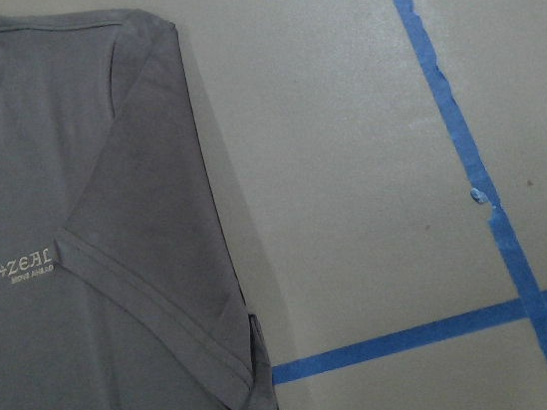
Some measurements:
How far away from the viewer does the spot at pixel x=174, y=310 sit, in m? 0.277 m
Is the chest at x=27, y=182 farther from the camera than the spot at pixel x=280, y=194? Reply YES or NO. YES
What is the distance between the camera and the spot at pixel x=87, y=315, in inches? 11.6 in
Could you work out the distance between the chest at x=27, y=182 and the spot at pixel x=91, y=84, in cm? 8.5 cm
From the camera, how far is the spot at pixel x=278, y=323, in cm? 26.5 cm
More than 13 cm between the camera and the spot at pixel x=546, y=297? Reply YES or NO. YES
